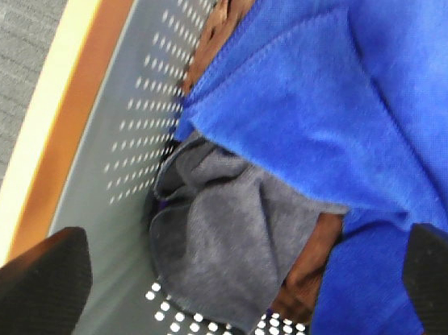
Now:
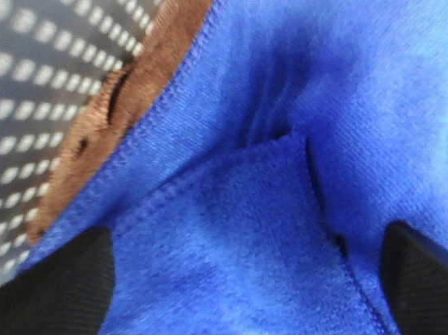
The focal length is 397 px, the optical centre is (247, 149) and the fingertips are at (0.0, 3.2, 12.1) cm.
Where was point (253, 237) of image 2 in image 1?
[316, 67]
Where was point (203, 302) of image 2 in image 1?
[287, 115]
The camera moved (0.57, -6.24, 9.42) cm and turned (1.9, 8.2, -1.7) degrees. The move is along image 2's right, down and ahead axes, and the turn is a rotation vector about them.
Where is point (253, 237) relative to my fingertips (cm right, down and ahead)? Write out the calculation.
Same point in image 1: (316, 67)
Lens distortion: small
With the camera's turn undone = (316, 67) rotated by (-1.9, -8.2, 1.7) degrees = (260, 83)
Parallax in y = 83 - 237 = -154 px
Pixels from centre = 83 - 149 = -66 px
Depth = (focal length × move down - pixels from centre × move ahead) / parallax = (397 × (-6.24) - (-66) × 9.42) / (-154) = (-2477.28 - (-621.72)) / (-154) = -1855.56 / (-154) = 12.0 cm
Right of the camera = (x - centre x) × depth / focal length = (253 - 247) × 12.0 / 397 = 0.2 cm
Down from the camera = (y - centre y) × depth / focal length = (237 - 149) × 12.0 / 397 = 2.7 cm
From the fingertips = (right, down, depth) - fingertips = (0.2, 2.7, 12.0) - (0.0, 3.2, 12.1) = (0.2, -0.5, -0.1) cm
Is that point where the fingertips would close? yes
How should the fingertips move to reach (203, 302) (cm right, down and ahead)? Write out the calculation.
Same point in image 1: (287, 115)
Lens distortion: small
With the camera's turn undone = (287, 115) rotated by (-1.9, -8.2, 1.7) degrees = (231, 129)
Parallax in y = 129 - 302 = -173 px
Pixels from centre = 129 - 149 = -20 px
Depth = (focal length × move down - pixels from centre × move ahead) / parallax = (397 × (-6.24) - (-20) × 9.42) / (-173) = (-2477.28 - (-188.4)) / (-173) = -2288.88 / (-173) = 13.2 cm
Right of the camera = (x - centre x) × depth / focal length = (203 - 247) × 13.2 / 397 = -1.5 cm
Down from the camera = (y - centre y) × depth / focal length = (302 - 149) × 13.2 / 397 = 5.1 cm
From the fingertips = (right, down, depth) - fingertips = (-1.5, 5.1, 13.2) - (0.0, 3.2, 12.1) = (-1.5, 1.9, 1.1) cm
Is that point where the fingertips would close? no
